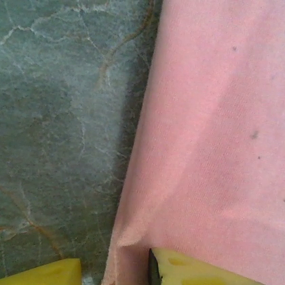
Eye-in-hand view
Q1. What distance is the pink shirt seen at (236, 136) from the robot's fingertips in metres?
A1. around 0.066 m

